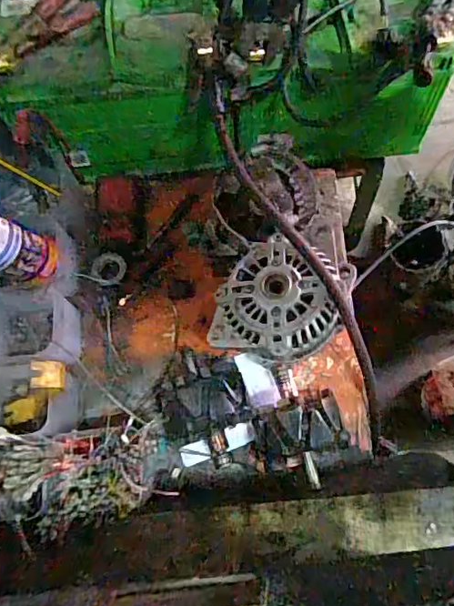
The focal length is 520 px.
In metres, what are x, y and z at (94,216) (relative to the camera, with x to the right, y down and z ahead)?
(-0.178, -0.122, 0.741)

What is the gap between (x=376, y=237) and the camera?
47.92 inches

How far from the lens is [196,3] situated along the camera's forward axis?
717 millimetres

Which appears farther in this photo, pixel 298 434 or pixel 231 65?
pixel 231 65

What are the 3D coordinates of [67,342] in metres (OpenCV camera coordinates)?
(-0.189, 0.046, 0.662)

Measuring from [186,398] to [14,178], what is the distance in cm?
39.2

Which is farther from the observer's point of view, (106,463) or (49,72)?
(49,72)

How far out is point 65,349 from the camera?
657mm

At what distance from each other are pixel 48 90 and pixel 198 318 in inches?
13.49

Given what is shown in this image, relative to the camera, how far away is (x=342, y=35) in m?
0.67

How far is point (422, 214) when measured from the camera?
113.1 cm

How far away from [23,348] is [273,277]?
35.6 centimetres

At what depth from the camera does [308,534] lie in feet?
1.81

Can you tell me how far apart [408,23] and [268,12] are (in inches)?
8.18

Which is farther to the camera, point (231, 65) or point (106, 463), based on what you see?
point (231, 65)

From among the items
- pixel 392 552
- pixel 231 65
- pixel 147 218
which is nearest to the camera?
pixel 392 552

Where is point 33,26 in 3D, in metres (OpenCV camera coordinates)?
(-0.236, -0.347, 0.674)

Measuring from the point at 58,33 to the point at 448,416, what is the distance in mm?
981

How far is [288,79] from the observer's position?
25.76 inches

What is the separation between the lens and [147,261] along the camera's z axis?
2.409ft

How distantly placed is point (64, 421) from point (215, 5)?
1.921 feet

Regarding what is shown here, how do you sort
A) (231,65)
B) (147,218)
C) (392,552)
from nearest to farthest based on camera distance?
(392,552)
(231,65)
(147,218)

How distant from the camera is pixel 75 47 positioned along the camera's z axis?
0.68m
